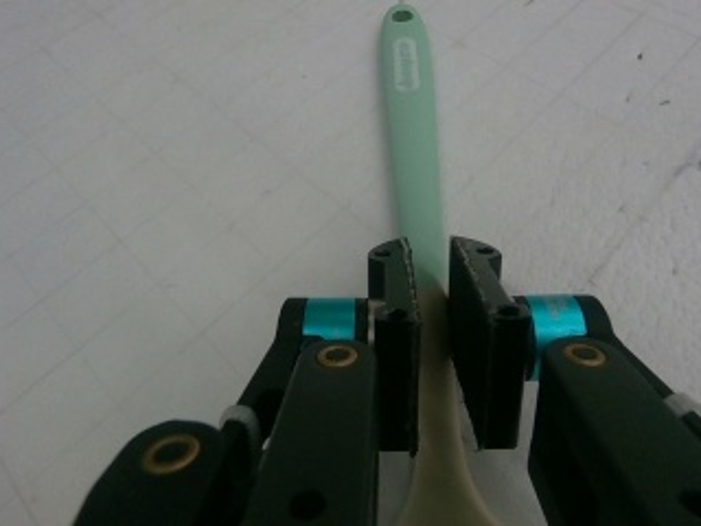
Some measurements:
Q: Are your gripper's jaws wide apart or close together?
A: The jaws are close together, with the utensil's handle between them.
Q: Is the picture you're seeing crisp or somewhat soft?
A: Somewhat soft and grainy
Q: camera to pixel (31,49) longer than camera to pixel (358,108)? Answer yes or no.
A: yes
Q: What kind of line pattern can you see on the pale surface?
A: Faint crisscrossing lines
